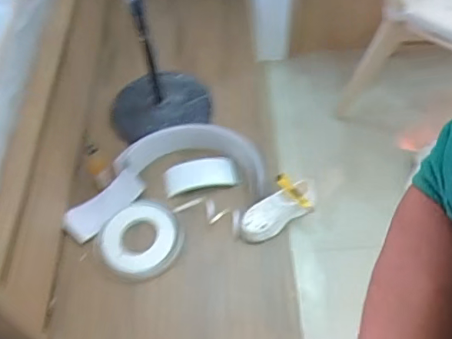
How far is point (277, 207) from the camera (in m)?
1.46
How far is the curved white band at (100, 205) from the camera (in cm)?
153.0
